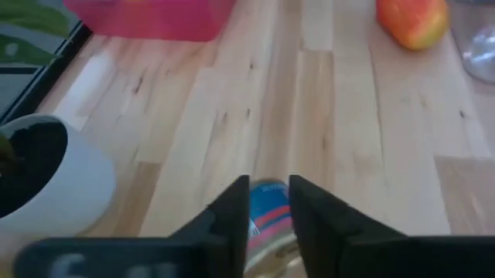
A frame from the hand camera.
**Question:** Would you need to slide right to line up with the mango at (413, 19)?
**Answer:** yes

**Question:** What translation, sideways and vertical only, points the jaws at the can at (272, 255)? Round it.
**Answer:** Translate 0cm right and 5cm down.

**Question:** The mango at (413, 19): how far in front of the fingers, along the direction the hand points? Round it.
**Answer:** About 20cm along the axis.

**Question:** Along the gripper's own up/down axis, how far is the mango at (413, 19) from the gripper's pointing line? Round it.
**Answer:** 9cm up relative to the gripper axis.

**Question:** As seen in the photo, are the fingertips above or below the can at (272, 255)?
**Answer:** In the photo, the fingertips are above the can at (272, 255).

